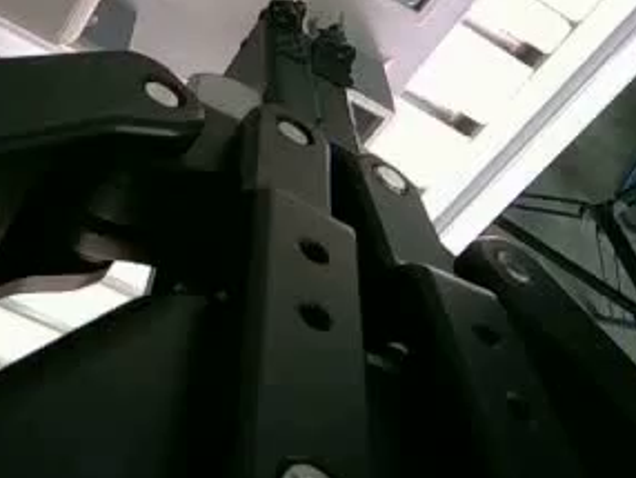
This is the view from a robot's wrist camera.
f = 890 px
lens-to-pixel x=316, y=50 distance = 17 cm
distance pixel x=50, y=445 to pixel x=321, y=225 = 4 cm
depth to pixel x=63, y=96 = 10 cm
